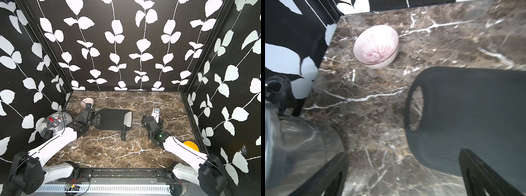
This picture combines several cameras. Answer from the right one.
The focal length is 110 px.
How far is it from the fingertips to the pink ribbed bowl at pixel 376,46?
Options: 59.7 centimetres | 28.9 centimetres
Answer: 28.9 centimetres
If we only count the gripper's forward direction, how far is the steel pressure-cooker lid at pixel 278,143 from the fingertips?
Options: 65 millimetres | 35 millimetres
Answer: 35 millimetres
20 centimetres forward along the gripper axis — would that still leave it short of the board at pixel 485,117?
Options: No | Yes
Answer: No
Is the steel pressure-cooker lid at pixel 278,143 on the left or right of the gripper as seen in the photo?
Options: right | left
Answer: left
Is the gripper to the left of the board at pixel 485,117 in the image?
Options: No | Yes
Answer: Yes
